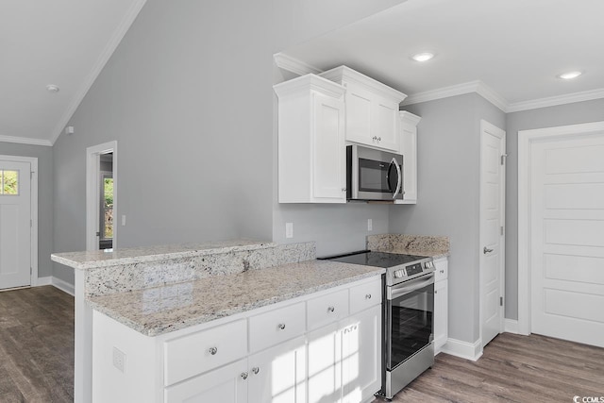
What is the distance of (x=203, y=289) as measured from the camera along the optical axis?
2.01 meters

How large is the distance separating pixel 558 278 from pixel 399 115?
7.73 feet

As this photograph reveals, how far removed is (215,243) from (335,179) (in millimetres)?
969

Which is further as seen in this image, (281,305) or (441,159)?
(441,159)

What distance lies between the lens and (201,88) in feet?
11.2

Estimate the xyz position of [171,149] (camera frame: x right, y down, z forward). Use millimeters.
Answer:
(-1300, -516, 3791)

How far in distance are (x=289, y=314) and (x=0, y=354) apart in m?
3.02

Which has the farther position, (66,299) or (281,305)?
(66,299)

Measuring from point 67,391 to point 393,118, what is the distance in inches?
130

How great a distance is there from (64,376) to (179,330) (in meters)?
2.16

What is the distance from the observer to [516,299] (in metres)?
4.02

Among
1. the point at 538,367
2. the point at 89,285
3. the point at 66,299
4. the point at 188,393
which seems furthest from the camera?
the point at 66,299

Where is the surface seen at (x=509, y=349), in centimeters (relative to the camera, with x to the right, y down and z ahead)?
(194, 139, 356)

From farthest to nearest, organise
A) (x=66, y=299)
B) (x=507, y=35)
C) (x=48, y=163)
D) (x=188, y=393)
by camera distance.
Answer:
(x=48, y=163), (x=66, y=299), (x=507, y=35), (x=188, y=393)

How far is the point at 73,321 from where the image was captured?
4309 millimetres

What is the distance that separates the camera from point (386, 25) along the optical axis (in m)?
2.32

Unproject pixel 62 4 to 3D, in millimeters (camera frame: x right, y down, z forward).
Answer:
(-2492, -2054, 3971)

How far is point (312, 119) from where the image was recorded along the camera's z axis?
258 cm

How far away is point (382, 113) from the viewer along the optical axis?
10.5 ft

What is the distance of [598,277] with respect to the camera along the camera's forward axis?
3.64 metres

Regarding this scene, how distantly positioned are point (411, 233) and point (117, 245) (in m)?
3.36

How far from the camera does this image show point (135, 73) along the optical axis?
14.1 ft
